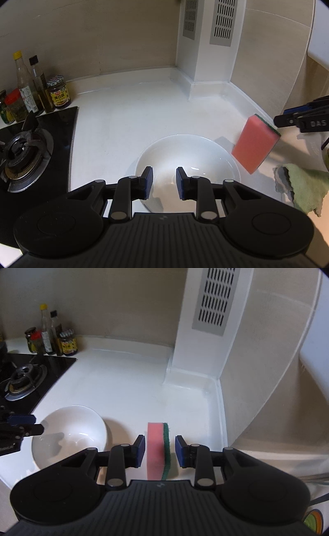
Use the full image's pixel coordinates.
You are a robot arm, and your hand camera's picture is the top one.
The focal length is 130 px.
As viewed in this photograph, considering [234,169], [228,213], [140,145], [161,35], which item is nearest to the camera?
[228,213]

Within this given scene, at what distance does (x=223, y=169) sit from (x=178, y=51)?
41.9 cm

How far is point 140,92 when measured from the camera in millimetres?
440

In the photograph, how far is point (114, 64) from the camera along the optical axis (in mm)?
396

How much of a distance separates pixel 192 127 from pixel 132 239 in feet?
1.034

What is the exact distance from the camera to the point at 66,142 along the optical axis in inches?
10.14

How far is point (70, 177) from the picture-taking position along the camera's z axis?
0.681 ft

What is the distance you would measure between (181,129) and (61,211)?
0.989ft

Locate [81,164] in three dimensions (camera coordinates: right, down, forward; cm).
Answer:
(-16.2, 5.9, 23.2)

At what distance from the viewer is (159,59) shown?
0.439 metres

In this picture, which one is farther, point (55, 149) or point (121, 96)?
point (121, 96)

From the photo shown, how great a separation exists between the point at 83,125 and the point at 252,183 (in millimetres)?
429

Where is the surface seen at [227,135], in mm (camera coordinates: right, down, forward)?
(175, 1, 324)

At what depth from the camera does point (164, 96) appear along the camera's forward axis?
429mm

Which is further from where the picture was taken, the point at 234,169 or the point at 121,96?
the point at 121,96

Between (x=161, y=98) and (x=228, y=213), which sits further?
(x=161, y=98)

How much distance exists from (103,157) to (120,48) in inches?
13.63

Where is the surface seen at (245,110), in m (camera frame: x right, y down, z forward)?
(0.263, -0.077, 0.352)

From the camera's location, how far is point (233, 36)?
0.914ft

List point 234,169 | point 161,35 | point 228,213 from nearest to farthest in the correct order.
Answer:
point 228,213
point 234,169
point 161,35

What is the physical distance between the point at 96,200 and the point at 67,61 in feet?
1.493

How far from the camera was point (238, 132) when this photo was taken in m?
0.336

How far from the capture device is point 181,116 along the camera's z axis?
36.2cm
